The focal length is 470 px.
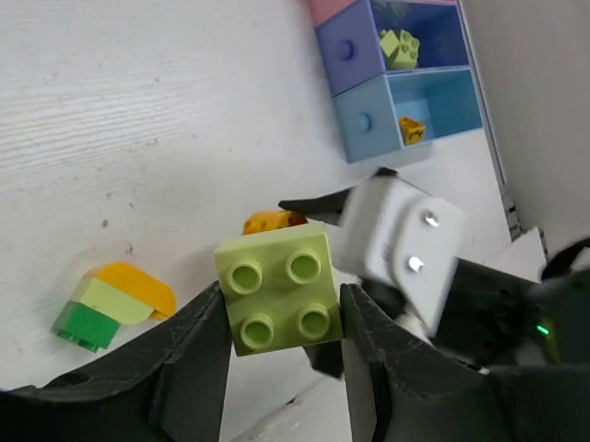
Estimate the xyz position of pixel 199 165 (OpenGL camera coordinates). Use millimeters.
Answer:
(-81, 47, -400)

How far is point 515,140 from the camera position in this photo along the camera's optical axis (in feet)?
2.428

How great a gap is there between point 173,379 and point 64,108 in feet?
1.041

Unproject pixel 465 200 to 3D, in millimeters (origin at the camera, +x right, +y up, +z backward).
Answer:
(237, 28, -644)

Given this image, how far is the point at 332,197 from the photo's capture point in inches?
11.53

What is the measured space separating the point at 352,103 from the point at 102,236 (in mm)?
280

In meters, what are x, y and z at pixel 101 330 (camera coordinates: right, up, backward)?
(-0.129, -0.073, -0.306)

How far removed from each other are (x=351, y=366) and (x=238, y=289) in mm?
39

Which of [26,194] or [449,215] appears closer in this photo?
[449,215]

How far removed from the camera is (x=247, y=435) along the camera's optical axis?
398 mm

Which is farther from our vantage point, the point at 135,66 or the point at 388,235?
the point at 135,66

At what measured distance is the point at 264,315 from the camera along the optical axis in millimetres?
132

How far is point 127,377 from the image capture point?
0.244 ft

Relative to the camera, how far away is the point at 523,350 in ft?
0.675

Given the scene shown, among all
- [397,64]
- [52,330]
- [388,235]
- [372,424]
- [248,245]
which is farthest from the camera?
[397,64]

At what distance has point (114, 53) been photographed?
0.366 meters

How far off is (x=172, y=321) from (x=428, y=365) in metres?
0.059

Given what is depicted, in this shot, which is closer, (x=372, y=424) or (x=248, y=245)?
(x=372, y=424)

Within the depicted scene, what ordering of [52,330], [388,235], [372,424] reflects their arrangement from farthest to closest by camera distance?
[52,330] > [388,235] > [372,424]

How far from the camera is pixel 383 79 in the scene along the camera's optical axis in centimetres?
44.7

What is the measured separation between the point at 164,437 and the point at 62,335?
0.893 ft

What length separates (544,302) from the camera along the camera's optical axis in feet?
0.613

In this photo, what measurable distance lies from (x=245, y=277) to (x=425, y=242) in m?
0.080
